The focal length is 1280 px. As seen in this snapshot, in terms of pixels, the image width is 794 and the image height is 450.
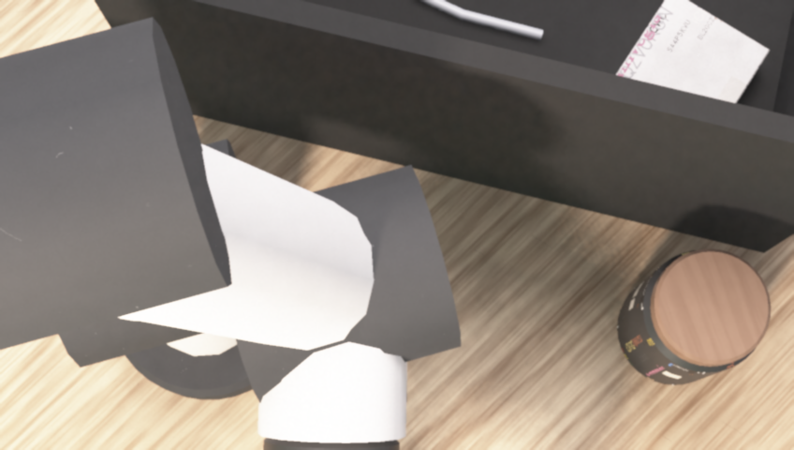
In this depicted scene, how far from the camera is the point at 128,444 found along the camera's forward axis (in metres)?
0.787

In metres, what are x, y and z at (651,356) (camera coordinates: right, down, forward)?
(0.146, 0.076, 0.733)

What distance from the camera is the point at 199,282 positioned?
38.7 centimetres

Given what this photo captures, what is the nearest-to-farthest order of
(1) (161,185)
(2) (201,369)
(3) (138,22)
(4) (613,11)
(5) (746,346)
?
(1) (161,185) → (3) (138,22) → (5) (746,346) → (2) (201,369) → (4) (613,11)

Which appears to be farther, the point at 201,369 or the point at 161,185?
the point at 201,369

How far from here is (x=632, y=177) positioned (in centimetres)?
72.0

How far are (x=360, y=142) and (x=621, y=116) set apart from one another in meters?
0.214

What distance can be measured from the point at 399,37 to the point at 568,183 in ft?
0.646

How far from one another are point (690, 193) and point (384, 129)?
180mm

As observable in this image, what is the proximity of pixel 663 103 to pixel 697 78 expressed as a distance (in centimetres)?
21.2

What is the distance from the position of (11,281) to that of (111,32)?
0.082 m

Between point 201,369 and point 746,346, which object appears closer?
point 746,346

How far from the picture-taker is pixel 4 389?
79.4cm

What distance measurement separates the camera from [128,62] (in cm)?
37.1

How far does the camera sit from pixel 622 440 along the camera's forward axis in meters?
0.788

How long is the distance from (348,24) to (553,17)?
0.266 m

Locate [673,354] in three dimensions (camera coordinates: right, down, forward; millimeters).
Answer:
(153, 71, 703)

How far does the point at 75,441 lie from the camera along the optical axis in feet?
2.584

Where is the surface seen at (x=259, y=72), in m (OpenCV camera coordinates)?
(-0.075, -0.084, 0.701)

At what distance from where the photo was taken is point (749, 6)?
842 millimetres

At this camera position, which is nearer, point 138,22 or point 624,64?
point 138,22

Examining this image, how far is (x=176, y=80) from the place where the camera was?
417 mm

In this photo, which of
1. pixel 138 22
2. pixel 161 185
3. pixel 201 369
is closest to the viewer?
pixel 161 185
